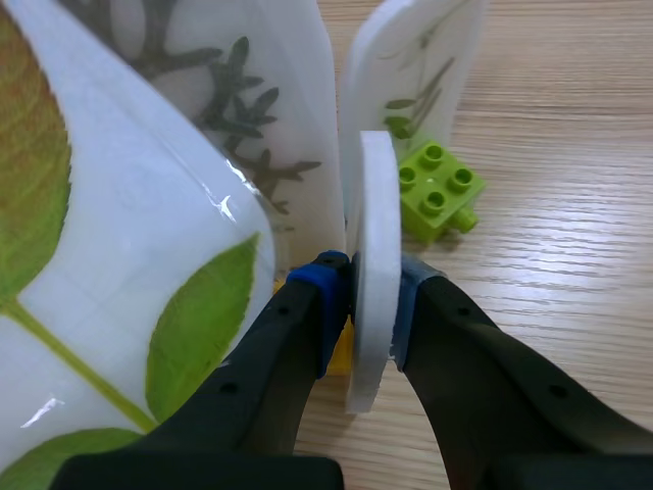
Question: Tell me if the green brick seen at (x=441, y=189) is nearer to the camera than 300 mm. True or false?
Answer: True

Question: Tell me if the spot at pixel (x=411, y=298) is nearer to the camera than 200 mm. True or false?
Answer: True

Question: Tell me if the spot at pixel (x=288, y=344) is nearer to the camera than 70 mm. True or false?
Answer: False

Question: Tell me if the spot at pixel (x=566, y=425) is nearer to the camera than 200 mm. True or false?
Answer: True

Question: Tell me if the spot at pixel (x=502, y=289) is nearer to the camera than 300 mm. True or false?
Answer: True

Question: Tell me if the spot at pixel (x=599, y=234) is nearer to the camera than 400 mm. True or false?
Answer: True

